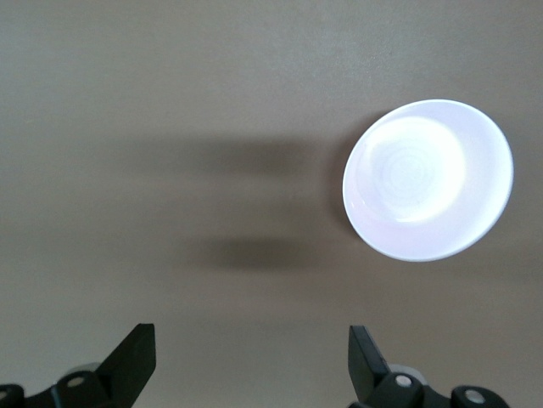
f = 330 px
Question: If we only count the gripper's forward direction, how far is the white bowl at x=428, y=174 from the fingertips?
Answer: About 12.7 centimetres.

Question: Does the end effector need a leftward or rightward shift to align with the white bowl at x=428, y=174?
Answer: Hmm, right.

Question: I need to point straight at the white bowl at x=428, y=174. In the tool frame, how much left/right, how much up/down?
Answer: Move the gripper 14.4 centimetres right and 8.0 centimetres up.

